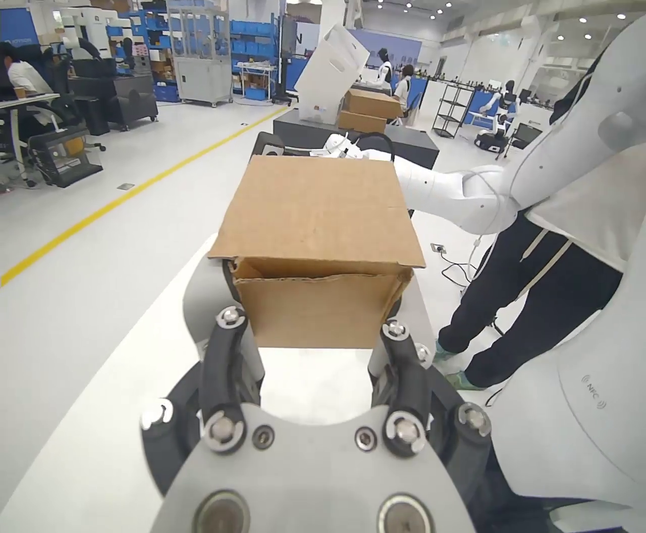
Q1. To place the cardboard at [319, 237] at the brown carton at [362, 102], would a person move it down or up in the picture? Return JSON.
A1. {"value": "up"}

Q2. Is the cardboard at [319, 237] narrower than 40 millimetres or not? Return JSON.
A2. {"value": false}

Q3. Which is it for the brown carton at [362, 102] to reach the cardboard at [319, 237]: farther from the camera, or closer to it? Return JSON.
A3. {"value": "closer"}

